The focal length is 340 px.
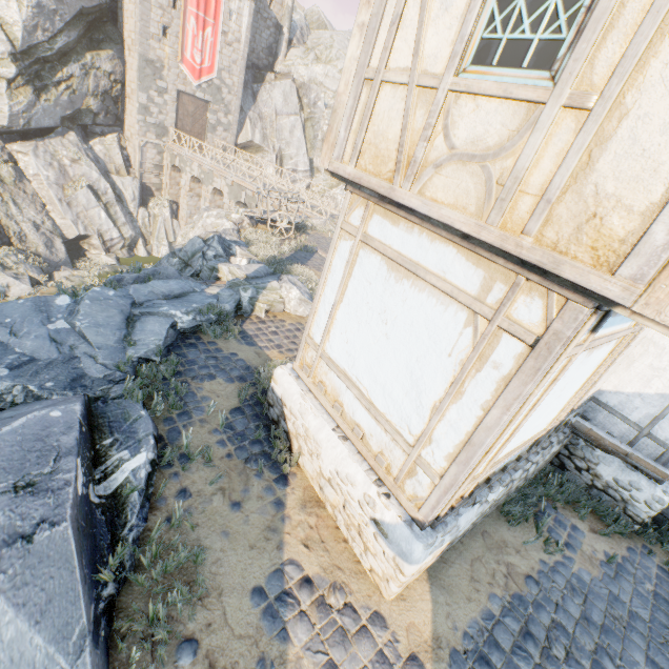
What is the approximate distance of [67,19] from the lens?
20.9 metres

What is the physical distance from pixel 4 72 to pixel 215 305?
24.5 metres

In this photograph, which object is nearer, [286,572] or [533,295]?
[533,295]

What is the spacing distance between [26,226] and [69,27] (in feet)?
42.3

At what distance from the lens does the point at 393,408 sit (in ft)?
13.1

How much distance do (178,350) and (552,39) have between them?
673 centimetres

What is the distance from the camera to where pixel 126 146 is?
27778 mm

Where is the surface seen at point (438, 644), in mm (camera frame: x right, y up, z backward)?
(1161, -3472, -3767)

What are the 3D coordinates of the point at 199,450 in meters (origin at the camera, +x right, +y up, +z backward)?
(-1.97, -1.70, -4.92)

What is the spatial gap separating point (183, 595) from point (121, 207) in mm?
29956

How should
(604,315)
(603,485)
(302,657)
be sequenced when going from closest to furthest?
(604,315) → (302,657) → (603,485)

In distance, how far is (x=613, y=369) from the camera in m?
6.08

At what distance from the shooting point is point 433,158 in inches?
122

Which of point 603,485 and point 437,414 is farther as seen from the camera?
point 603,485

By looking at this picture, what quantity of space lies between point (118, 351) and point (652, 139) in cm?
701

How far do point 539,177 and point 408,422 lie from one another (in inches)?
104

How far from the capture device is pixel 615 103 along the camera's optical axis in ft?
6.85

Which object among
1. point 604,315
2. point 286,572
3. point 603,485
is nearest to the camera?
point 604,315

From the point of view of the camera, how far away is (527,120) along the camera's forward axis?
2.47 m

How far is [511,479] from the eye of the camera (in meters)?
4.96

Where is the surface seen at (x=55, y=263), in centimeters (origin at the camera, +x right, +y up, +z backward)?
(-1875, 476, -2265)

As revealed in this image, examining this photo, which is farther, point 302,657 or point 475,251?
point 302,657

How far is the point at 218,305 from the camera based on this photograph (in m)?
8.12
